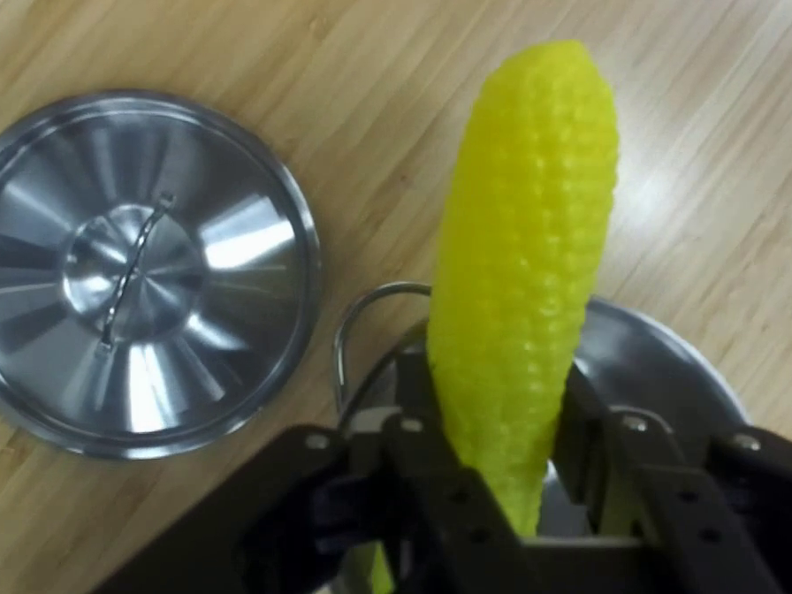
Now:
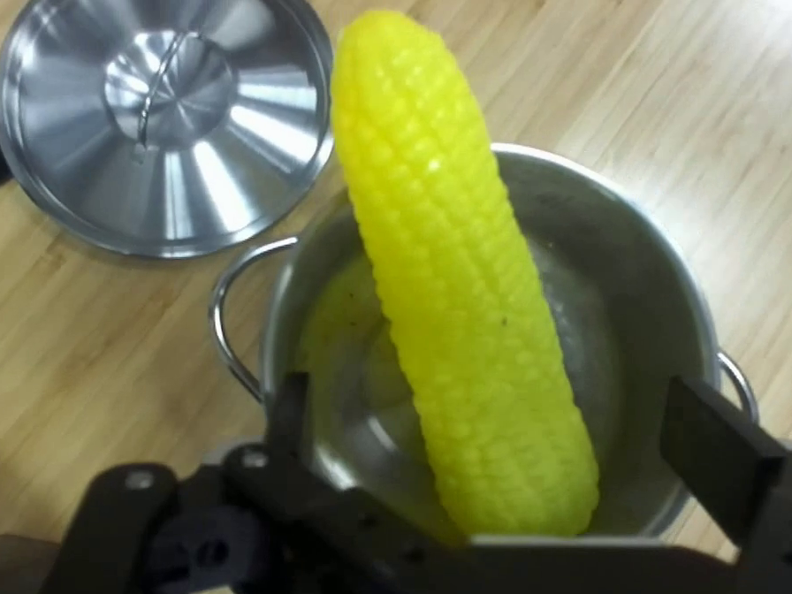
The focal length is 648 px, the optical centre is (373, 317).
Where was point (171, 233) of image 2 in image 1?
[138, 426]
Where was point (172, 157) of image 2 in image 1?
[138, 348]
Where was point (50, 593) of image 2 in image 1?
on the gripper
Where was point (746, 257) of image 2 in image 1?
hidden
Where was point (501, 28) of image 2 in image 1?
hidden
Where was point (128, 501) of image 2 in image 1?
on the gripper
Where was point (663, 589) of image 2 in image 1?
on the gripper
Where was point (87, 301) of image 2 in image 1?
[53, 497]
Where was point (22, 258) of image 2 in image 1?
out of view
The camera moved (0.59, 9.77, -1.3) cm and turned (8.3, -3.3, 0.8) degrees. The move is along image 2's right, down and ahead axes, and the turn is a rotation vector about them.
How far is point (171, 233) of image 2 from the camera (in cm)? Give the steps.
In image 1: (138, 426)
Lens distortion: small
With the camera's turn undone = (138, 426) rotated by (-8.3, 3.3, -0.8) degrees = (174, 526)
Shift in y = 526 - 233 = 293 px
Pixels from centre = 526 - 317 = 209 px
Depth = (focal length * move down - pixels from centre * move ahead) / shift = (648 * 9.77 - 209 * (-1.3)) / 293 = (6330.96 - (-271.7)) / 293 = 6602.66 / 293 = 22.5 cm
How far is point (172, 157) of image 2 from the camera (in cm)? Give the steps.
In image 1: (138, 348)
Lens distortion: small
With the camera's turn undone = (138, 348) rotated by (-8.3, 3.3, -0.8) degrees = (177, 445)
Shift in y = 445 - 157 = 288 px
Pixels from centre = 445 - 317 = 128 px
Depth = (focal length * move down - pixels from centre * move ahead) / shift = (648 * 9.77 - 128 * (-1.3)) / 288 = (6330.96 - (-166.4)) / 288 = 6497.36 / 288 = 22.6 cm
